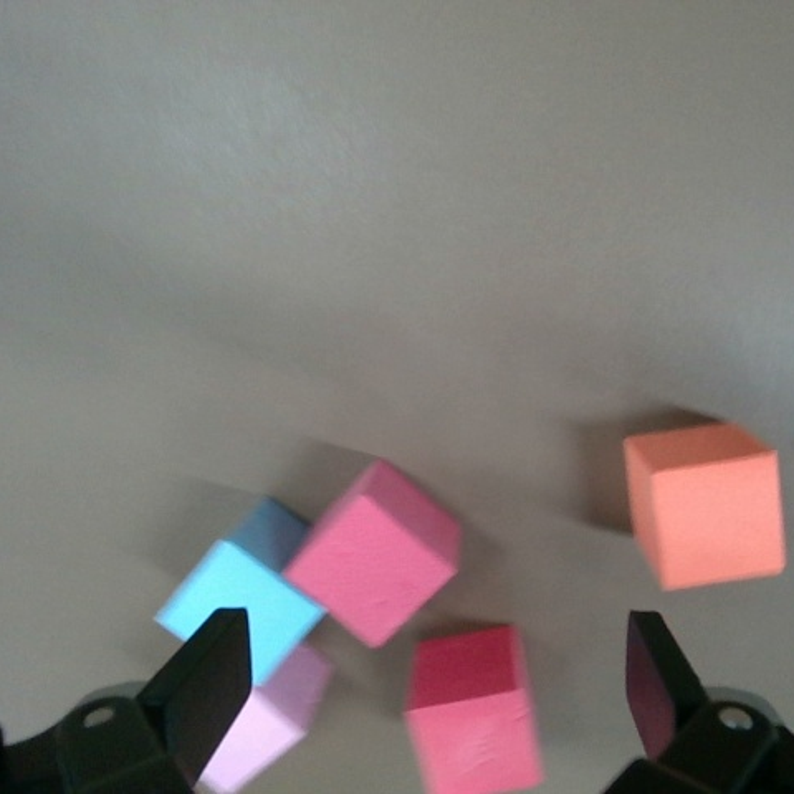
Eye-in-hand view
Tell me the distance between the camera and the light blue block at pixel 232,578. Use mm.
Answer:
312 mm
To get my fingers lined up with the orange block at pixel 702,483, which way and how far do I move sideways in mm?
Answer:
Right 115 mm
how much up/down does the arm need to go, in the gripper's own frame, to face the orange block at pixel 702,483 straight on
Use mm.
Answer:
Up 13 mm
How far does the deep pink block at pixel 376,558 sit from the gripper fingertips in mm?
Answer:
152 mm
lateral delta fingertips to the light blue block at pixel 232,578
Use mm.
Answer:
Left 110 mm
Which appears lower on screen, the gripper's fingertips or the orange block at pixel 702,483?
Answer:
The gripper's fingertips
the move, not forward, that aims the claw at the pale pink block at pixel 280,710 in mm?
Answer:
Left 94 mm / down 114 mm
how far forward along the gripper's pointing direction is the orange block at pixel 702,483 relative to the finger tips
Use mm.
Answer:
139 mm
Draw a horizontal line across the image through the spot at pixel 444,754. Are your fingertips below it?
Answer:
No
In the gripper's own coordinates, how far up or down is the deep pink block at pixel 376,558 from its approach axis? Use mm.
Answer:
Down 25 mm
